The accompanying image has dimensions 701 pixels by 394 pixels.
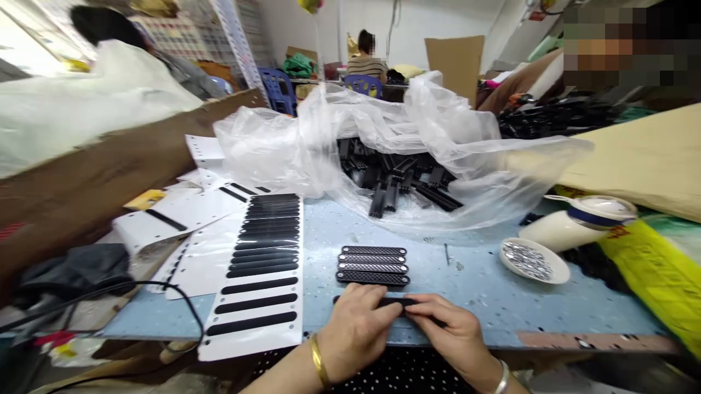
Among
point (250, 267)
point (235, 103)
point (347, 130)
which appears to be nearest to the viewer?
point (250, 267)

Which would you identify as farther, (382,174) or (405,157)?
(405,157)

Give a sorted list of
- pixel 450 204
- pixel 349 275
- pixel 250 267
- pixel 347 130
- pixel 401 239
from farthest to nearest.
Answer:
pixel 347 130 > pixel 450 204 > pixel 401 239 > pixel 250 267 > pixel 349 275

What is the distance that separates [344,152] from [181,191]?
1.663 ft

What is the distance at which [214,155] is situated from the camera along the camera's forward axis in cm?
53.1

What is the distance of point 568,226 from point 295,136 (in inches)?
26.43

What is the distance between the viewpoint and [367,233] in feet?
1.40

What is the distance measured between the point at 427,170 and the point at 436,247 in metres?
0.36

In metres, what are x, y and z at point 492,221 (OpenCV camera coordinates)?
(0.293, 0.076, 0.373)

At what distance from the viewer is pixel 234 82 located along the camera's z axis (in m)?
2.23

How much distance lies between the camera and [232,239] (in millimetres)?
389

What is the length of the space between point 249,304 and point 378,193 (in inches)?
15.68

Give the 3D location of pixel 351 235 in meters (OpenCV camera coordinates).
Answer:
(-0.013, 0.131, 0.419)

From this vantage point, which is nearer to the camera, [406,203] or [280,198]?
[406,203]

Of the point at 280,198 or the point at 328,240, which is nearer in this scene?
the point at 328,240

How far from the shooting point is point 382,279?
312mm

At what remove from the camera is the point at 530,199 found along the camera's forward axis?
364 mm

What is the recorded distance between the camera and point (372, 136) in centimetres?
51.7

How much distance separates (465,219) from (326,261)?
35.1 centimetres

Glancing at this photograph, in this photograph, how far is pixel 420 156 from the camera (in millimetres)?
617

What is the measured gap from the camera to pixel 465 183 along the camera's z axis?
0.46 metres

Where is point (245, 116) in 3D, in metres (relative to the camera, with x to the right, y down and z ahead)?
(-0.373, -0.350, 0.573)

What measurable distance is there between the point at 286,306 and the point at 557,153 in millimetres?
599
